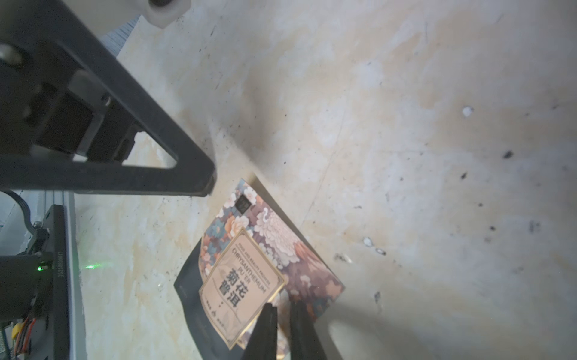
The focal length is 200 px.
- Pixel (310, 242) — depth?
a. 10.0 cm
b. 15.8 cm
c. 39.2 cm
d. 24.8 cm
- a
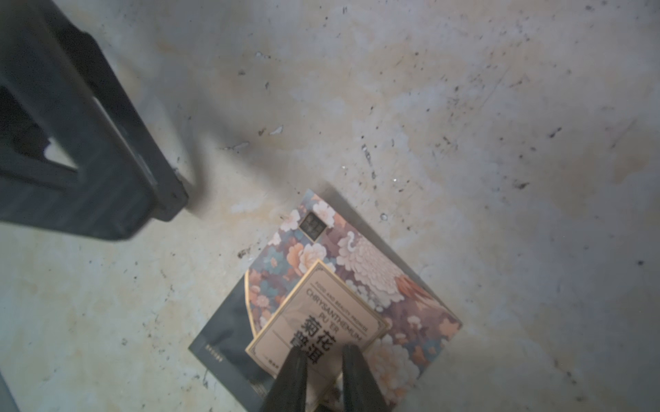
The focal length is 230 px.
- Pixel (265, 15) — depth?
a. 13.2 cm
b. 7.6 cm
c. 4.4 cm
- a
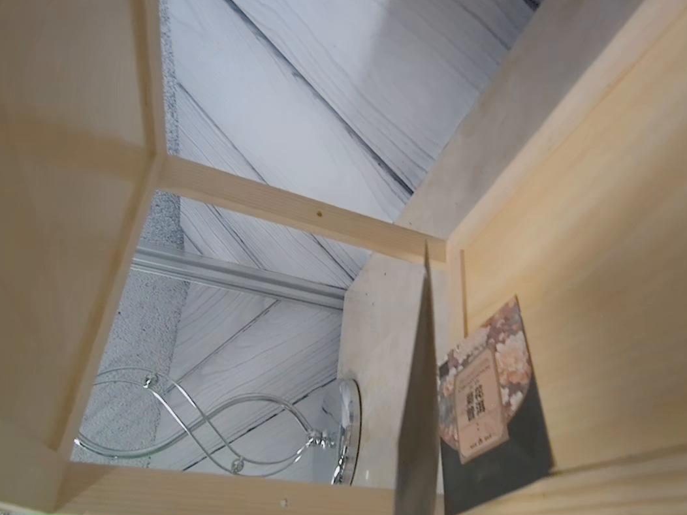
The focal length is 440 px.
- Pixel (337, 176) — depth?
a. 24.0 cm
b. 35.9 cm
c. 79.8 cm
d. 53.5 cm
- d
